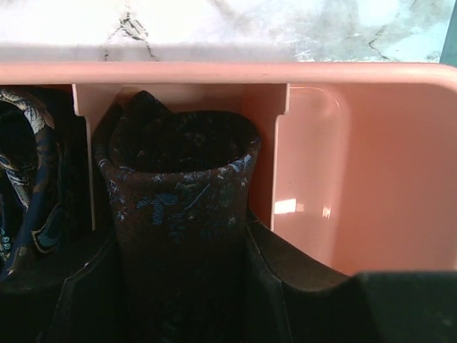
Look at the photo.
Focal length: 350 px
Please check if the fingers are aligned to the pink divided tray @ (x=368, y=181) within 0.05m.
No

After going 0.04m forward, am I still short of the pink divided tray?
No

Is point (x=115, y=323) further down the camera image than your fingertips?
Yes

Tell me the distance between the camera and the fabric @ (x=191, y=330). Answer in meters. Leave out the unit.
0.099

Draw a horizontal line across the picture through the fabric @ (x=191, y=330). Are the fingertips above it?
Yes

